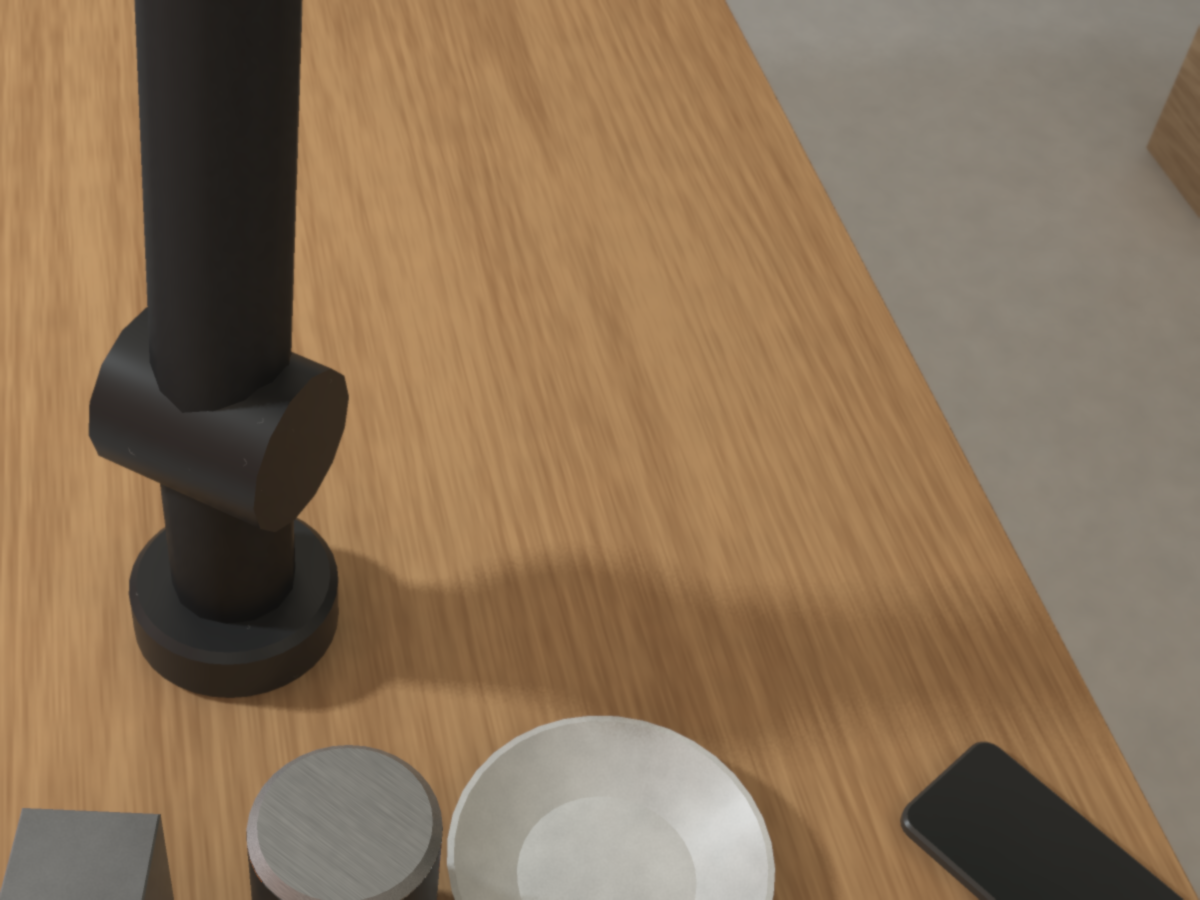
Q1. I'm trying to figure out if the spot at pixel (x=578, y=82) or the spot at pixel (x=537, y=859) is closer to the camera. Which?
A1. Comparing the spot at pixel (x=578, y=82) with the spot at pixel (x=537, y=859), the nearer to the camera is the spot at pixel (x=537, y=859).

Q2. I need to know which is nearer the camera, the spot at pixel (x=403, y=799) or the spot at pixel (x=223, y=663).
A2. When the spot at pixel (x=403, y=799) and the spot at pixel (x=223, y=663) are compared by distance to the camera, the closer is the spot at pixel (x=403, y=799).

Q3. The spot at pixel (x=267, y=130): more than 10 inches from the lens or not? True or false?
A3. True

